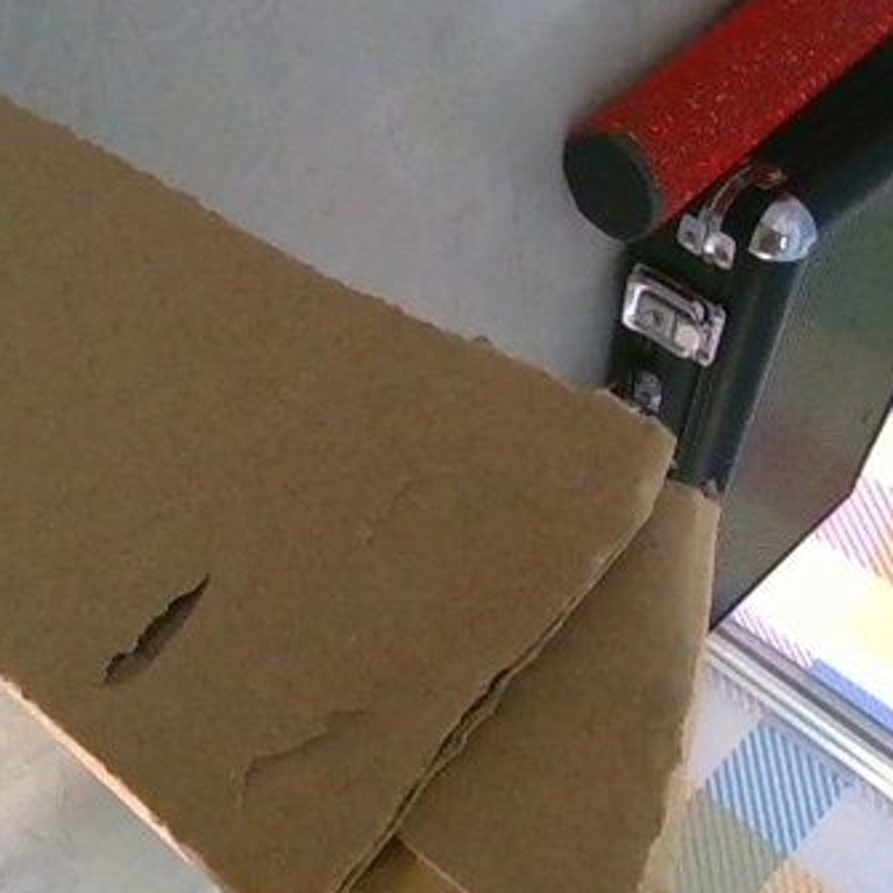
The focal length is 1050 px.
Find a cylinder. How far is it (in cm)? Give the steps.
Position in the image: (766, 51)
Opposite edges: (738, 7), (810, 96)
Span in pixels = sqrt((810 - 738)**2 + (96 - 7)**2) = 114 px
Real span ~ 3.6 cm
Distance from the camera = focal length * real span / span in pixels = 1050 * 3.6 / 114 = 33.2 cm
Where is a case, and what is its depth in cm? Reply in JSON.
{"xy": [870, 254], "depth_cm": 38.9}
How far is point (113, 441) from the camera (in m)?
0.11
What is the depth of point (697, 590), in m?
0.10
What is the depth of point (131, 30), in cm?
20.3
